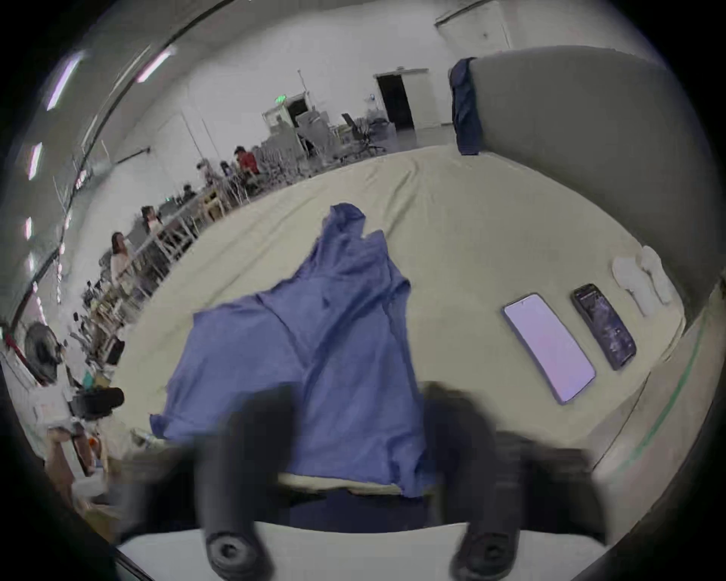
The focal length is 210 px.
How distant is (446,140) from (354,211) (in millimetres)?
4726

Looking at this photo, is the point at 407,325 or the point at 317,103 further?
the point at 317,103

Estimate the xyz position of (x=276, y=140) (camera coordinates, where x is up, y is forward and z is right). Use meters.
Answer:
(2.680, 3.016, -1.536)

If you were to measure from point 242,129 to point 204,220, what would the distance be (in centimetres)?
337.9

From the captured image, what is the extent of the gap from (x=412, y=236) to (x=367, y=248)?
104mm

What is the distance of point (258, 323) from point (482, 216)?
1.812 ft

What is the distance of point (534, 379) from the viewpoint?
193 mm

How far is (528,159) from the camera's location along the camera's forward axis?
0.577 metres

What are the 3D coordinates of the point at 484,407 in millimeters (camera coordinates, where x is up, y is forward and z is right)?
(-135, 199, 140)

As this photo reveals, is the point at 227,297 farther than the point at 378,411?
Yes

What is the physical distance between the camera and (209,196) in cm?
412.3

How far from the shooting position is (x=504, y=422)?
0.177 metres

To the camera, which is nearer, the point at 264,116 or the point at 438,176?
the point at 438,176

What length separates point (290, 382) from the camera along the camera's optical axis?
0.282 m

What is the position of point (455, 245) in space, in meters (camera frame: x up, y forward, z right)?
(0.090, 0.397, 0.183)

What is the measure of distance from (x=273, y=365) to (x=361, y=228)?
0.385 metres

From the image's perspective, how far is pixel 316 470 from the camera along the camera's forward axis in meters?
0.189

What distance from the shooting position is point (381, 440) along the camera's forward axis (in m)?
0.199

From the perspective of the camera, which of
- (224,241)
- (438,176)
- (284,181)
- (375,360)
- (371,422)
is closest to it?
(371,422)

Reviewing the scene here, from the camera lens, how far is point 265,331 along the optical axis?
373 millimetres

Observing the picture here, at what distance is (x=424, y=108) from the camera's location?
4.972 metres

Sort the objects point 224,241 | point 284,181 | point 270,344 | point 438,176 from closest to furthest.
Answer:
point 270,344 < point 438,176 < point 224,241 < point 284,181

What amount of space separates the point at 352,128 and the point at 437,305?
4.450m
